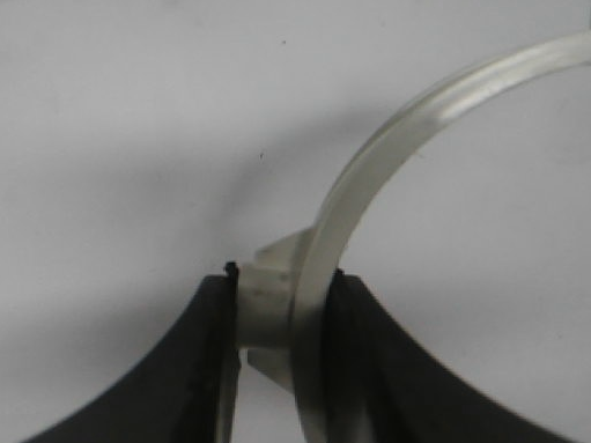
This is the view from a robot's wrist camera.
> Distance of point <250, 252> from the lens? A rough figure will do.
23 cm
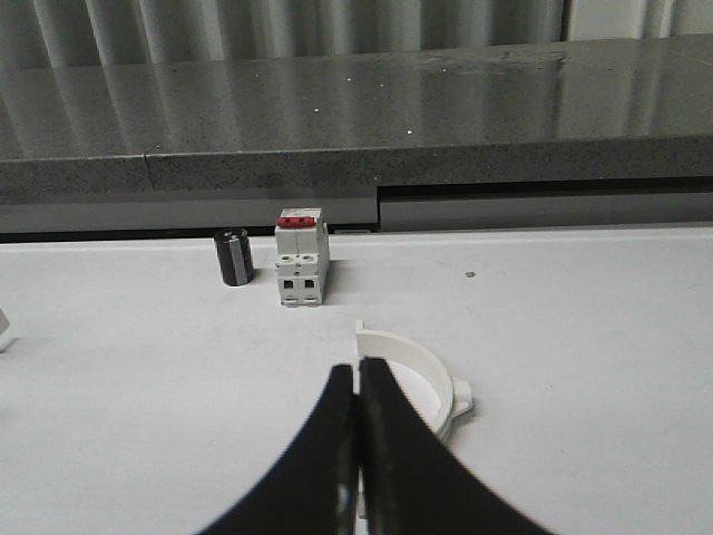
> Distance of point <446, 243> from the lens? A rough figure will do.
55 cm
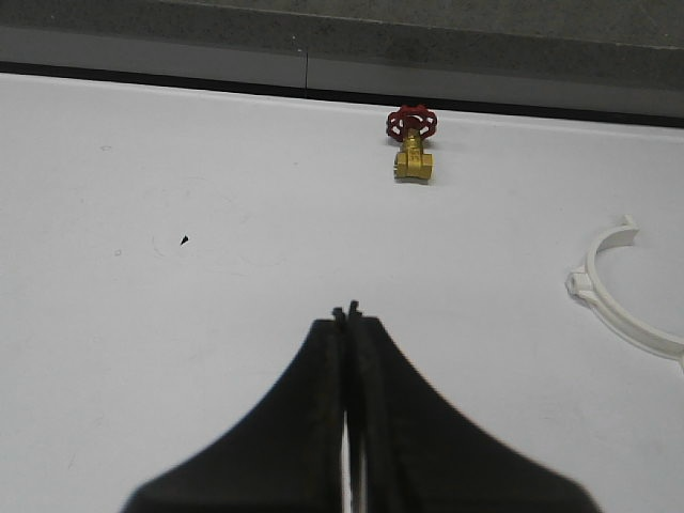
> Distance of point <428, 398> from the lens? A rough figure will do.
9 cm
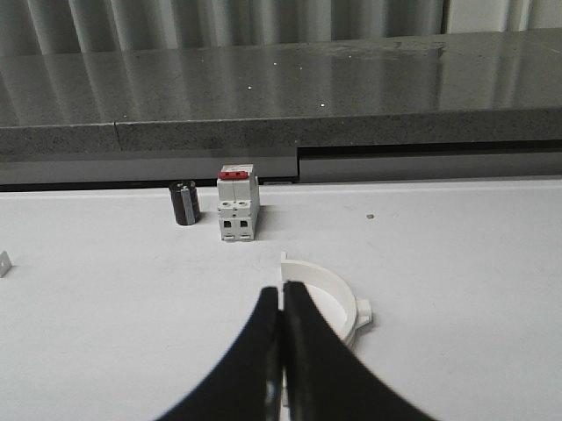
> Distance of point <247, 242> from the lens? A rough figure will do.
47 cm
